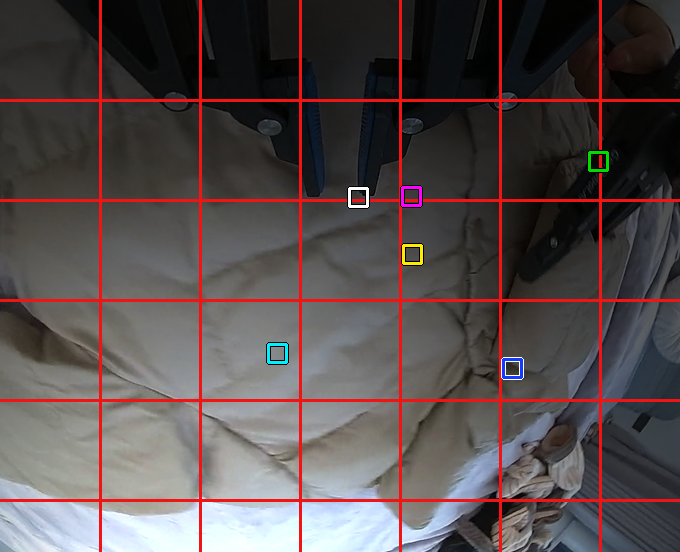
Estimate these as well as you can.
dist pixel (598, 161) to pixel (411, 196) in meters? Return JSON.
{"result_m": 0.102}
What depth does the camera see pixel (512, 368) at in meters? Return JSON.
{"result_m": 0.247}
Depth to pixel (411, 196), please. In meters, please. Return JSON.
{"result_m": 0.156}
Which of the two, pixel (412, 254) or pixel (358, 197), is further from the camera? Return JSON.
{"result": "pixel (412, 254)"}
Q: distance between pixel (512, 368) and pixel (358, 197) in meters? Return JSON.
{"result_m": 0.222}
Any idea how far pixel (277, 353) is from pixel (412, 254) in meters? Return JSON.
{"result_m": 0.090}
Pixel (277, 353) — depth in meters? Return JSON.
{"result_m": 0.153}
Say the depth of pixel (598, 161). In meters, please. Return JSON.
{"result_m": 0.099}
